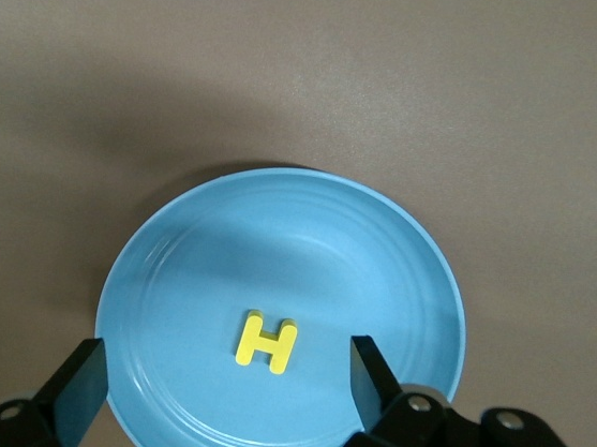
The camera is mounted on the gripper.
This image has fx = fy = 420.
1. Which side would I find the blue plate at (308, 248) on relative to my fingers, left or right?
right
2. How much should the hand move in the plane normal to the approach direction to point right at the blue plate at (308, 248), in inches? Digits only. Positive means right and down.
(1.6, -0.8)
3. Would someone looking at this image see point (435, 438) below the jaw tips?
yes
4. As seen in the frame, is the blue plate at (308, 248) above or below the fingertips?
above
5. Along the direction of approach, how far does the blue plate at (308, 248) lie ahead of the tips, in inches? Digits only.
2.7
